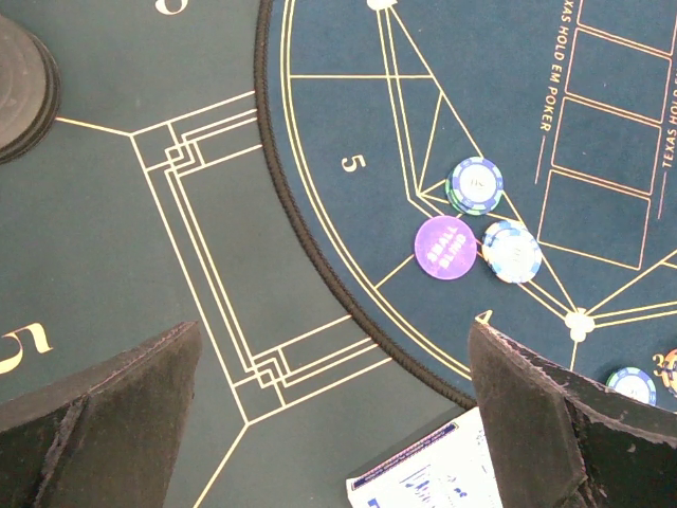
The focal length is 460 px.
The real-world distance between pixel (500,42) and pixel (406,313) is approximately 23 cm.
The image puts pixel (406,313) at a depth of 33 cm.
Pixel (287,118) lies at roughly 33 cm from the camera.
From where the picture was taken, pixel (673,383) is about 33 cm away.
